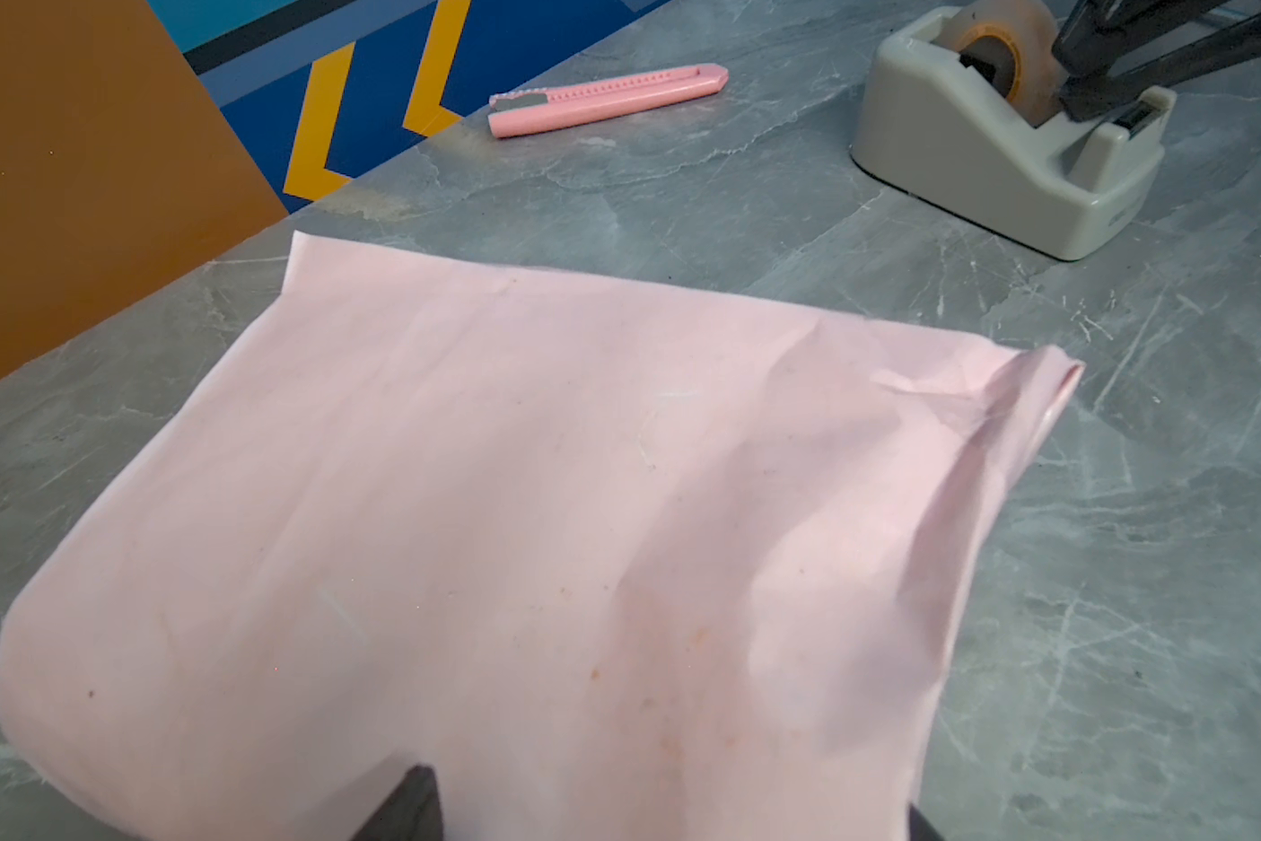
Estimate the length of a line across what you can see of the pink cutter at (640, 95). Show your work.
True size: about 14.0 cm
Opposite edges: (489, 118), (726, 83)
Size in the image = sqrt((726 - 489)^2 + (118 - 83)^2) = 240 px
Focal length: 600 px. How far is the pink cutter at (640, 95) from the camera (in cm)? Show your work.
Depth = focal length * true size / size in the image = 600 * 14.0 / 240 = 35.0 cm
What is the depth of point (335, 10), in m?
0.34
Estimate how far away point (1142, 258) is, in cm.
24.0
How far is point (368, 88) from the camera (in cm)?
36.6
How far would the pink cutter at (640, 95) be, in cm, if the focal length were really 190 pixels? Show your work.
Depth = focal length * true size / size in the image = 190 * 14.0 / 240 = 11.1 cm
